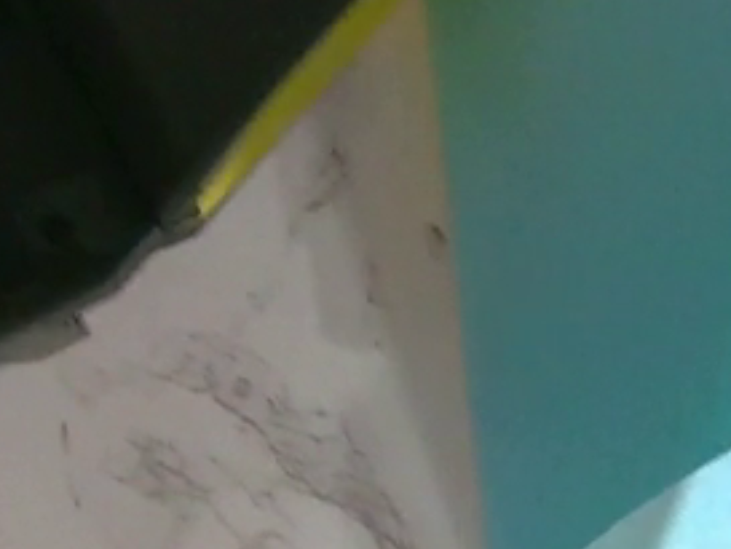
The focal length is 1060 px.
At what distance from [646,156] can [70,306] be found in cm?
6.7

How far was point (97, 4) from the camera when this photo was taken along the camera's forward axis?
0.090 m

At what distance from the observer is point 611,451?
0.422 ft

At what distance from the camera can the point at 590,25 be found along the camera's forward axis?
0.128 meters

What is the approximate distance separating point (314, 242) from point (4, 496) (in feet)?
0.519

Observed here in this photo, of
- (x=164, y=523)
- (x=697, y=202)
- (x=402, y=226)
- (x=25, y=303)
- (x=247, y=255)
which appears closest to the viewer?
(x=25, y=303)

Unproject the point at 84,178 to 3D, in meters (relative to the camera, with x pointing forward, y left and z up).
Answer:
(0.095, 0.024, 0.008)

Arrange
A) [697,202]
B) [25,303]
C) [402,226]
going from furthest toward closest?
[402,226] → [697,202] → [25,303]

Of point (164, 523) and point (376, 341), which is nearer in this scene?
point (376, 341)

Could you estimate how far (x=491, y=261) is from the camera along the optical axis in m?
0.143

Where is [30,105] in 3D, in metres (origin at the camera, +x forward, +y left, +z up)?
(0.095, 0.029, 0.014)

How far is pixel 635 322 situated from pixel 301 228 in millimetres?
66

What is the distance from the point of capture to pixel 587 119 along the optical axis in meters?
0.129

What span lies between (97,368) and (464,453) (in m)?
0.113

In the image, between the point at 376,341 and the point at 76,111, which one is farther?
the point at 376,341

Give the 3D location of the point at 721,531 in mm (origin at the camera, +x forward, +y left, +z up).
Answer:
(106, -37, -27)

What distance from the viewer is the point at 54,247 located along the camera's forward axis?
9.4 centimetres

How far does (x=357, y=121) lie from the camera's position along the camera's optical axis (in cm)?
16.2

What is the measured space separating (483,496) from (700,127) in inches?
2.31

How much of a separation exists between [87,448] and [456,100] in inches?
5.41

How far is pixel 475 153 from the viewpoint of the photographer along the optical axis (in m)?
0.144

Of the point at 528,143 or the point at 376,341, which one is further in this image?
the point at 376,341

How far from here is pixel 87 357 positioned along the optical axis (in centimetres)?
23.7
